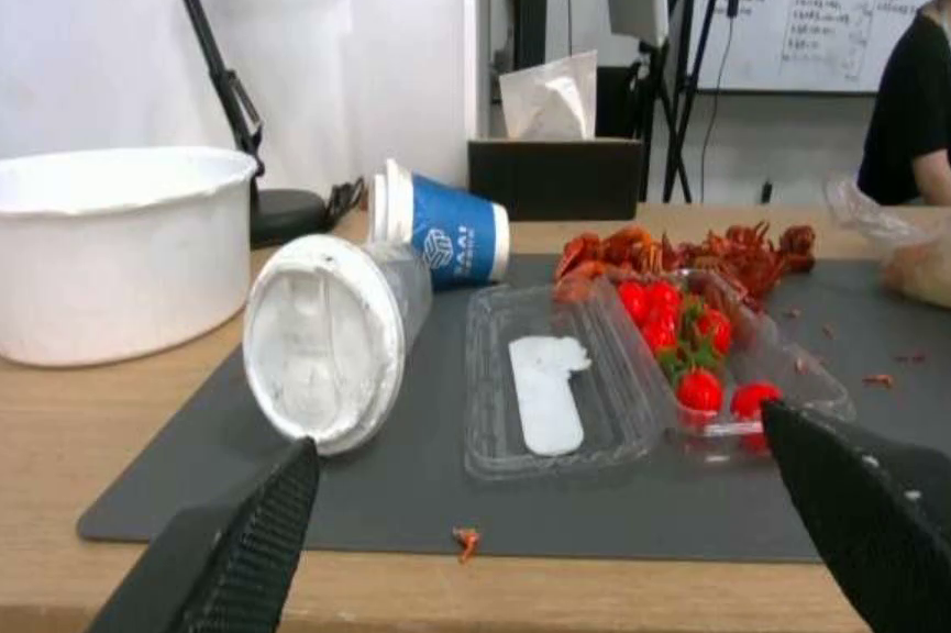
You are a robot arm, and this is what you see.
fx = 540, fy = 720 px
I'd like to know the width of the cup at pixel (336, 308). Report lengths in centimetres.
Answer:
8.5 centimetres
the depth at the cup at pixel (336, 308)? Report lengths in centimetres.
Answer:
27.7 centimetres
